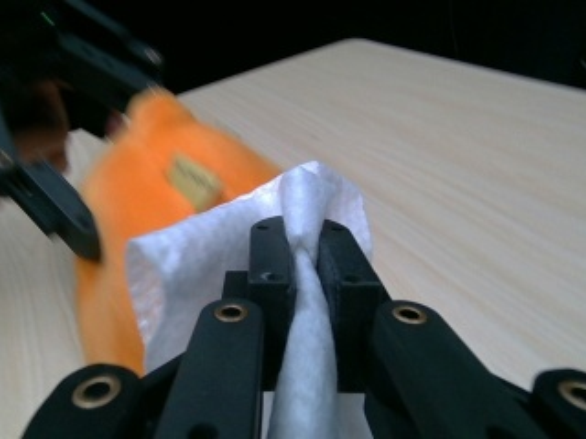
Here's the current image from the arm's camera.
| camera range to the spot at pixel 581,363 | 21 cm |
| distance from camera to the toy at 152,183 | 14 cm |
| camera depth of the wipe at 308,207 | 11 cm |
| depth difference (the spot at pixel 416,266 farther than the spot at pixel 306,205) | 16 cm |
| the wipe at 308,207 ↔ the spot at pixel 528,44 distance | 168 cm |
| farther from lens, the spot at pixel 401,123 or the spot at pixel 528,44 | the spot at pixel 528,44 |
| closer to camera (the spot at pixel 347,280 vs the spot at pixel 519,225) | the spot at pixel 347,280 |
